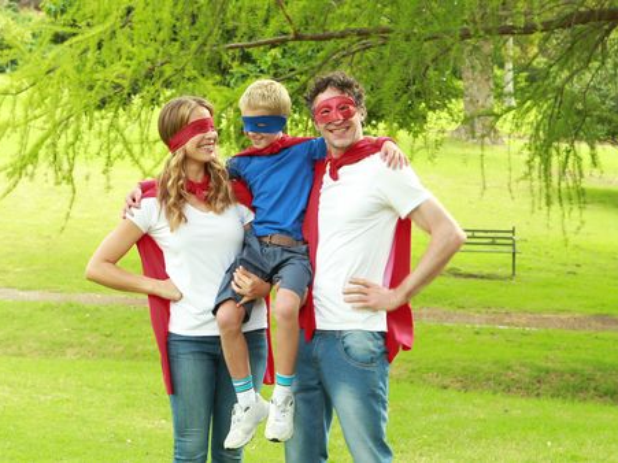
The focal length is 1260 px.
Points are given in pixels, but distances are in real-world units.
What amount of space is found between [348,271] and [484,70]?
563 centimetres

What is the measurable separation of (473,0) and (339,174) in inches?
178

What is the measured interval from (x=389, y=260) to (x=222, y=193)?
690 mm

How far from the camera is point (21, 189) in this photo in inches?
1170

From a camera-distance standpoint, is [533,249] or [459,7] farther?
[533,249]

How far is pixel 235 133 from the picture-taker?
33.2ft

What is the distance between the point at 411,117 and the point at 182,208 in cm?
544

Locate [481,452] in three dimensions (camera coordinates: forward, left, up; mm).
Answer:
(7925, -1085, -1390)

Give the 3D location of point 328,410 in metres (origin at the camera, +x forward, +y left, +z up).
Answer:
(4.67, -0.07, -0.66)

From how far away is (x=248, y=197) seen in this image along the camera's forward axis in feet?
15.9

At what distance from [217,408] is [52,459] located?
107 inches

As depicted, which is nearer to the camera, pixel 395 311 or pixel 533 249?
pixel 395 311

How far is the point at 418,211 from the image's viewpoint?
170 inches

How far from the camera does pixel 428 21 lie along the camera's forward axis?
8.83m

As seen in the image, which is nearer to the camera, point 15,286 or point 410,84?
point 410,84

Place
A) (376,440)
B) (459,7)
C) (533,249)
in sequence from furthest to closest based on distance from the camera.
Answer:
1. (533,249)
2. (459,7)
3. (376,440)

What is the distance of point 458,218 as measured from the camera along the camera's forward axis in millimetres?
27098

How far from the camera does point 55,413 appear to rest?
351 inches

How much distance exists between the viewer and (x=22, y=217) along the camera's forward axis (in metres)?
26.3

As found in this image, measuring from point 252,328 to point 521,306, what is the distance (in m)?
13.2

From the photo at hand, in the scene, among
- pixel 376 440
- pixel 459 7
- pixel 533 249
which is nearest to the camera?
pixel 376 440

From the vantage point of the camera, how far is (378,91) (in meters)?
9.72

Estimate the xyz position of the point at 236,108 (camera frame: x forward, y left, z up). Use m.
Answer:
(9.88, 0.57, 0.96)
